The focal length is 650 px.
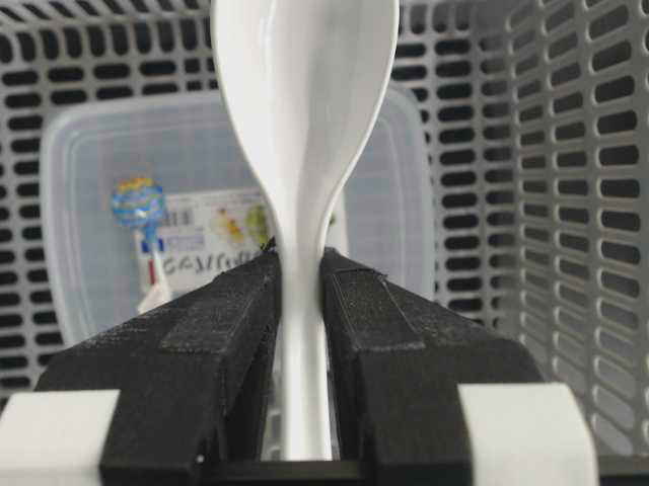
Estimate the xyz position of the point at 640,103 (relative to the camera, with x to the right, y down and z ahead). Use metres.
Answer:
(0.150, -0.062, 0.293)

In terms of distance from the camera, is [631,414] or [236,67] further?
[631,414]

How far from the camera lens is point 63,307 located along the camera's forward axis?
0.349 meters

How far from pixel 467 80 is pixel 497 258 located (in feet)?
0.402

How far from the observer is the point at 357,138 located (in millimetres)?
166

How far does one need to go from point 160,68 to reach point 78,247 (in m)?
0.140

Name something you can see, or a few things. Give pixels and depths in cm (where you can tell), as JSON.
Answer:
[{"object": "chinese spoon", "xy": [303, 112], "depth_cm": 17.0}, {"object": "clear container", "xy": [92, 181]}]

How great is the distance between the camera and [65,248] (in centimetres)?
34.7

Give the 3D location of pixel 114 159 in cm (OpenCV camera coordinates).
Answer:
(-10.7, -4.3, 34.6)

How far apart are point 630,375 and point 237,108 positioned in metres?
0.273

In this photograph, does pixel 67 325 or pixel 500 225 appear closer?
pixel 67 325

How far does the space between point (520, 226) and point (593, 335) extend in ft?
0.299

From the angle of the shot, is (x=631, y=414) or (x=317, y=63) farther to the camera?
(x=631, y=414)

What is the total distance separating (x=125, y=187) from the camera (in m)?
0.324

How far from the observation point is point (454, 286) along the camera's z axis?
445mm

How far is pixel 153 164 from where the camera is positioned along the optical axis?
1.139 ft

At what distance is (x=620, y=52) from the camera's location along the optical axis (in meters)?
0.329

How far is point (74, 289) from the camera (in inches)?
13.77
